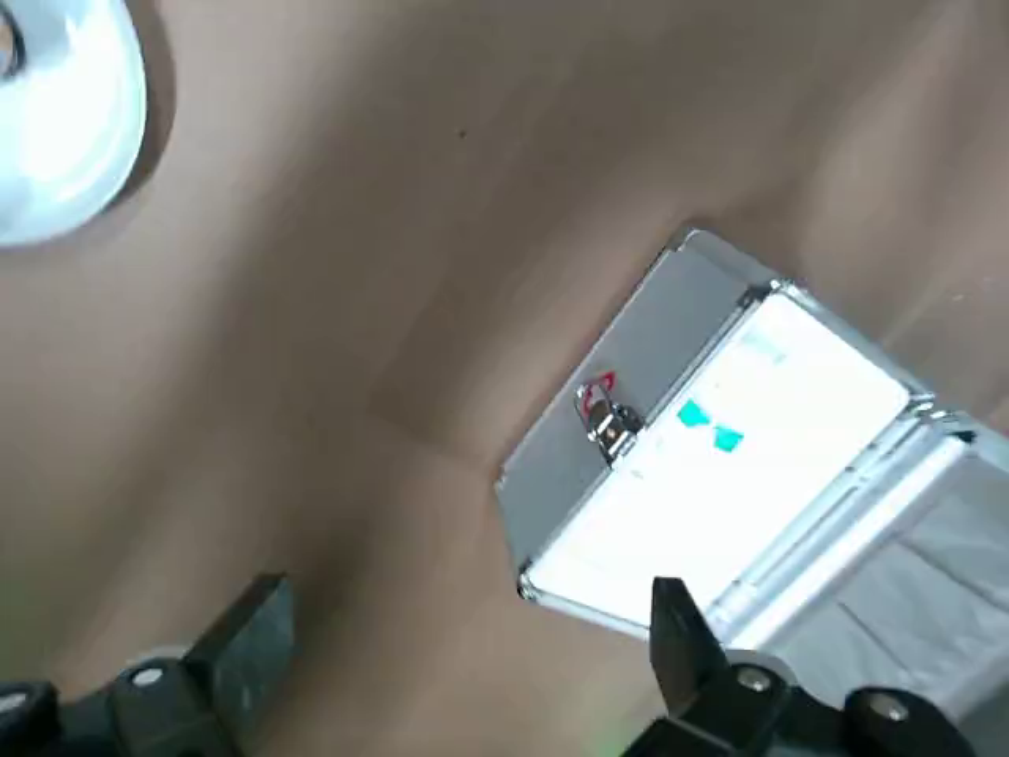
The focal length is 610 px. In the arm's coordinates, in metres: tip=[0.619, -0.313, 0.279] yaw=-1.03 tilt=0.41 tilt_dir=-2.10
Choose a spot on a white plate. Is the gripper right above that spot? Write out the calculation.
White plate: at (74, 103)
Where the gripper would land: (412, 270)
Offset right in the image ≈ -0.168 m
Offset up in the image ≈ 0.105 m
Image right, in the arm's axes = (cos(yaw), sin(yaw)) = (cos(-1.03), sin(-1.03)) = (0.515, -0.857)
Image up, in the arm's axes = (-sin(yaw), cos(yaw)) = (0.857, 0.515)
Move = offset right · image right + offset up · image up = -0.168 · (0.515, -0.857) + 0.105 · (0.857, 0.515) = (0.003, 0.198) m
New position = tip + move = (0.619, -0.313) + (0.003, 0.198) = (0.622, -0.115) m
Distance to move = √(0.003² + 0.198²) = 0.198 m
Lined up (within 0.02 m)? 0.198 ≥ 0.02, so no
